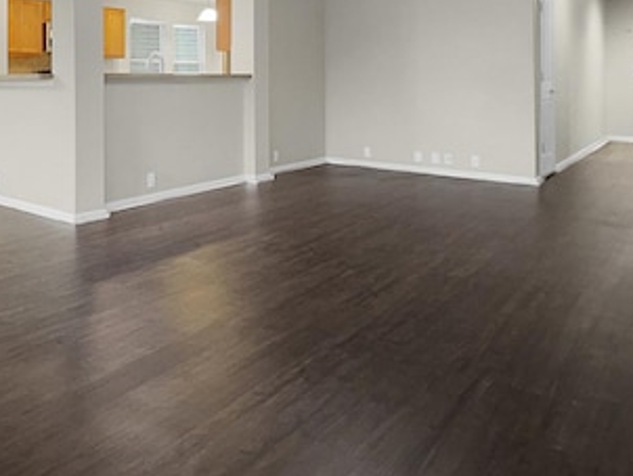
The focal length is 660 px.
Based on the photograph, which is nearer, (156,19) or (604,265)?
(604,265)

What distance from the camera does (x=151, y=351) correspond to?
2.86 meters

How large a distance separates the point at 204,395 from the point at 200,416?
162 mm

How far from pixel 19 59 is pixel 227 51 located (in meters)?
2.79

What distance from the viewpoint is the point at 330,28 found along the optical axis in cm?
869

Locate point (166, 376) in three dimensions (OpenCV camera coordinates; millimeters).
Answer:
(-611, 556, 2635)

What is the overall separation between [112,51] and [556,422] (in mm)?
8565

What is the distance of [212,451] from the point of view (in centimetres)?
214

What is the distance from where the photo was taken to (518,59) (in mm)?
7627

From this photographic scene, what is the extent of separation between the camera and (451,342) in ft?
10.5

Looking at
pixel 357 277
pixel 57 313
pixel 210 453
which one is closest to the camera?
pixel 210 453

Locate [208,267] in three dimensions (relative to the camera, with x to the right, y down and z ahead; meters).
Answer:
(-0.70, 0.18, 4.17)

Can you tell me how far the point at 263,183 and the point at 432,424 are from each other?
16.8 ft

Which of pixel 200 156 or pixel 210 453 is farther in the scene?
pixel 200 156

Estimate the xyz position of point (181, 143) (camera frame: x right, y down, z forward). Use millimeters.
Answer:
(-1358, -947, 6418)

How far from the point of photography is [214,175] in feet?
22.7

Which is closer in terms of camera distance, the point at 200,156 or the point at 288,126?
the point at 200,156

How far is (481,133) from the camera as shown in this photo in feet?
26.3

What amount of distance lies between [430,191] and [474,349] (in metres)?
4.17

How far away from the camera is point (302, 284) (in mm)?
3938

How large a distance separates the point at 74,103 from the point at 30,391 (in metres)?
3.13

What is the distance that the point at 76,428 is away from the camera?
7.17 feet

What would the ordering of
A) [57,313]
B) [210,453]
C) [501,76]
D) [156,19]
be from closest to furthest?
[210,453]
[57,313]
[501,76]
[156,19]
